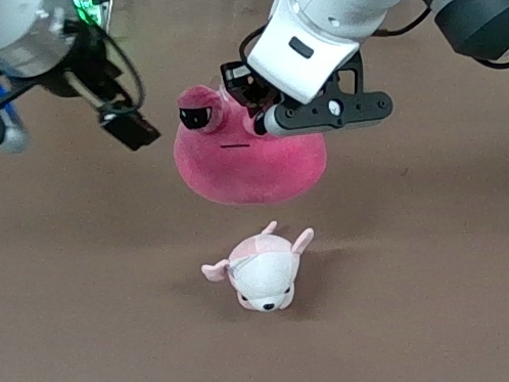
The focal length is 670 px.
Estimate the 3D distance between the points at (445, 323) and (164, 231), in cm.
50.2
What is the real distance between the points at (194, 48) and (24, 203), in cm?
43.0
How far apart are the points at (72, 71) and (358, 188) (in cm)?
66.2
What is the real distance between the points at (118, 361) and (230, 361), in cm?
18.2
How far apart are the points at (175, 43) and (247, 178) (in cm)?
61.1
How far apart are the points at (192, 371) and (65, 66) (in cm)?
60.9
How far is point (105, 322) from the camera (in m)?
1.114
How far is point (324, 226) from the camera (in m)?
1.158
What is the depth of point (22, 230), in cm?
117.1
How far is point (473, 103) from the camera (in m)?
1.244
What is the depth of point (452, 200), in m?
1.172
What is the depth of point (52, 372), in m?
1.082
